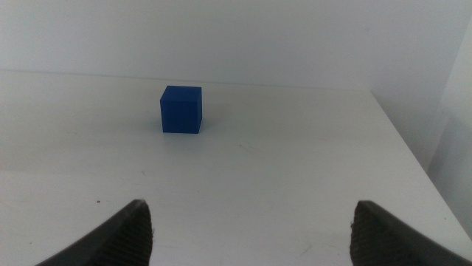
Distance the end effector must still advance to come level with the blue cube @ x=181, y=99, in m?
0.336m.

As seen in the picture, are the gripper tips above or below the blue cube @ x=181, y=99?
Below.

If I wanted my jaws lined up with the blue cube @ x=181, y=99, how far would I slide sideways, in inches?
3.2in left.

